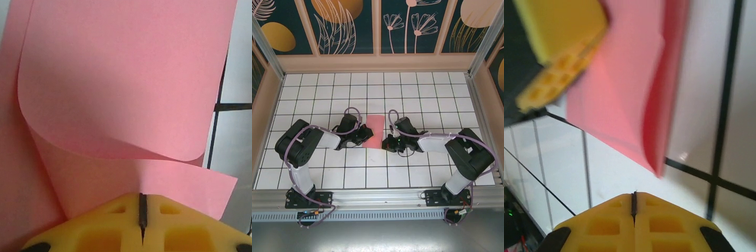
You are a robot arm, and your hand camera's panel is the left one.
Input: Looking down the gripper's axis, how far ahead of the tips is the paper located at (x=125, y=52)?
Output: 1.3 cm.
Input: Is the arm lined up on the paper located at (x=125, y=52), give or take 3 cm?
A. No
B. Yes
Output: A.
